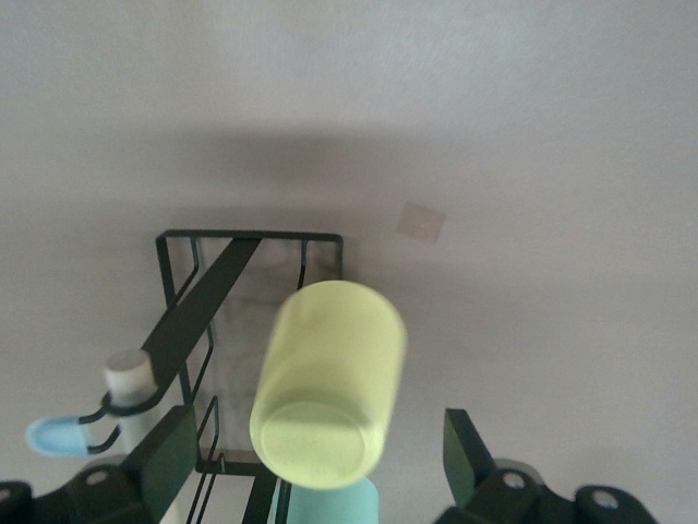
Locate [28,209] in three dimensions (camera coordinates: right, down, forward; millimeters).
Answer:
(-231, -39, 299)

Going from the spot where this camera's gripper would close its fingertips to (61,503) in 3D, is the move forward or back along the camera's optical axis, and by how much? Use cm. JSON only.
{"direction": "back", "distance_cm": 6.3}

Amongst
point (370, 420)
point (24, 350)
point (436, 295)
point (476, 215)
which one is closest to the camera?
point (370, 420)

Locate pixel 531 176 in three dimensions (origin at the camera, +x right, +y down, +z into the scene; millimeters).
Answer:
(119, -58, 279)

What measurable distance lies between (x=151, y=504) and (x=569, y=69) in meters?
0.30

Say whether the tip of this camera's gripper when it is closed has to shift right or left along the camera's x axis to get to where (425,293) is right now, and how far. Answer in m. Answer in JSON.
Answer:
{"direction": "right", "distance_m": 0.066}

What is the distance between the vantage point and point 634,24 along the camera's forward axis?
9.58 inches

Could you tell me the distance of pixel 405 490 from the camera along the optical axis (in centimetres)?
39.5

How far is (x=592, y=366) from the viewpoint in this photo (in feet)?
1.10

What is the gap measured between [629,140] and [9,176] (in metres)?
0.42

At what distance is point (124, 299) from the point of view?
0.33 metres

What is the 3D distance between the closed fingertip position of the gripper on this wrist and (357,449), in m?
0.03

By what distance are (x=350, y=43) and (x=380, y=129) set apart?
53 millimetres

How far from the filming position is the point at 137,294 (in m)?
0.32

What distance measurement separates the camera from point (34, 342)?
0.34 m

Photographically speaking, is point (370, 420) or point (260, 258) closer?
point (370, 420)

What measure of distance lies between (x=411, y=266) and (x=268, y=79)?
157 mm

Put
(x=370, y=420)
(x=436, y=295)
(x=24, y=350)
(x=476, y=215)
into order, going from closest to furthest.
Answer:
(x=370, y=420) < (x=476, y=215) < (x=436, y=295) < (x=24, y=350)

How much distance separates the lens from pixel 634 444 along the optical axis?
14.35 inches

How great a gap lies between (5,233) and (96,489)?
0.959ft

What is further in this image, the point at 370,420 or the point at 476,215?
the point at 476,215

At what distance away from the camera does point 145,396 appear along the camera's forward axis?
14.3cm

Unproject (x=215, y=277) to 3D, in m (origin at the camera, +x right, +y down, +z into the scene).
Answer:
(-0.074, 0.008, 0.230)

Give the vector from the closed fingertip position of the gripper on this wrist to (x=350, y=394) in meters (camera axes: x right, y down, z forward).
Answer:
(0.010, -0.004, 0.015)

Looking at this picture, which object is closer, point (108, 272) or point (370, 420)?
point (370, 420)

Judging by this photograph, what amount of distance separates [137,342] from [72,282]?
6.7 centimetres

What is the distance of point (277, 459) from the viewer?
0.18 metres
